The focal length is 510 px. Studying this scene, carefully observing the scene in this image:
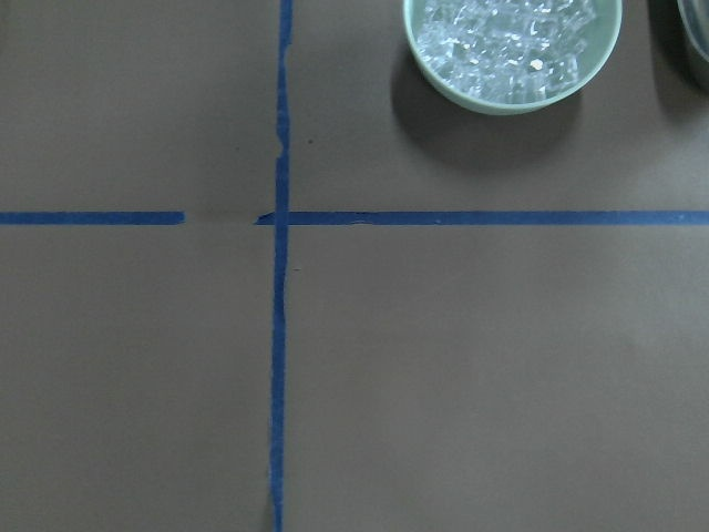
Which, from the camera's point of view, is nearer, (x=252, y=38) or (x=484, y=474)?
(x=484, y=474)

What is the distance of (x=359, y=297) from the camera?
36.6cm

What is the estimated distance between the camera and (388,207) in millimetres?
371

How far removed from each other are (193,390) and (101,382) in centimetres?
6.8

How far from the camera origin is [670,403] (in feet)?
1.148

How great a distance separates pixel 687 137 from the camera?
1.195 ft

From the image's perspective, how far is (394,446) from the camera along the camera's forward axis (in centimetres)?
35.6

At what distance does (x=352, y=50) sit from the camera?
0.382 metres

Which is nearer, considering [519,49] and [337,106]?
[519,49]

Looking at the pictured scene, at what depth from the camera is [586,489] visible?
0.348 m

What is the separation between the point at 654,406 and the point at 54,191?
1.502 feet

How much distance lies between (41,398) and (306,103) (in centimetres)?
29.0

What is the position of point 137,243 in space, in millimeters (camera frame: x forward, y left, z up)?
(378, 161, 16)

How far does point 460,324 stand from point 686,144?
0.206 meters

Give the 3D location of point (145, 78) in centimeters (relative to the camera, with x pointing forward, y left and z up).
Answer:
(38.8, 15.9, 14.1)

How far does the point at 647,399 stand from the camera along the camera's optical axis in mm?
351

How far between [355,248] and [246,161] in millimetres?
104

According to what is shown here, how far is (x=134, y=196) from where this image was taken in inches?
15.00

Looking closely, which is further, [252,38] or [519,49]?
[252,38]

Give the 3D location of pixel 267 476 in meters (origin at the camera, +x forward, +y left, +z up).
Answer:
(0.359, 0.062, -0.148)

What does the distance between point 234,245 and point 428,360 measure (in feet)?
0.532
